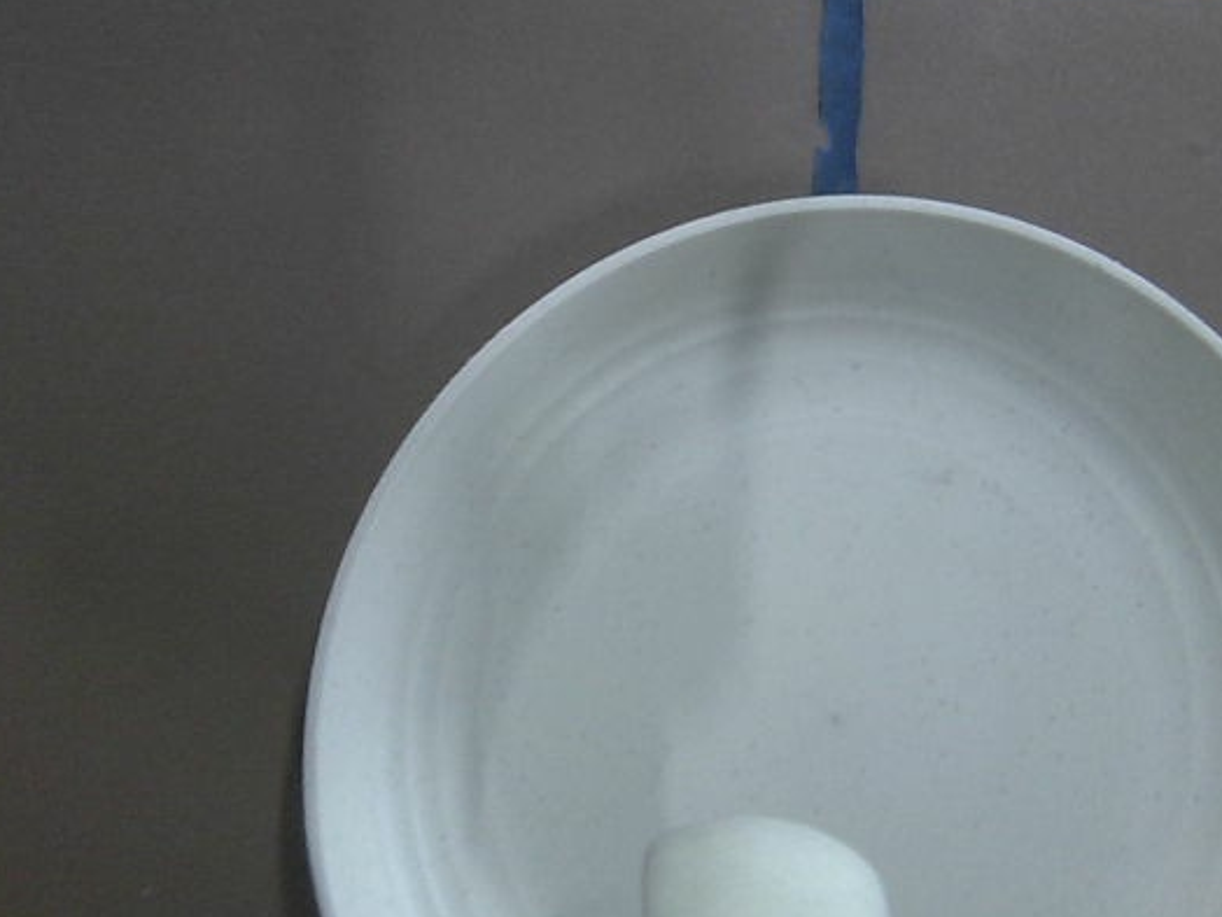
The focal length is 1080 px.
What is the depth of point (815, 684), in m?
0.22
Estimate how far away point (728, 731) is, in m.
0.22
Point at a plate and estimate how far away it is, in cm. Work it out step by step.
Position in the image: (857, 516)
Endpoints: (853, 197), (853, 843)
Apparent size = 843 − 197 = 646 px
Real size ≈ 12.9 cm
Distance = focal length × real size ÷ apparent size = 1080 × 12.9 ÷ 646 = 21.6 cm
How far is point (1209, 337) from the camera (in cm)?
20.8
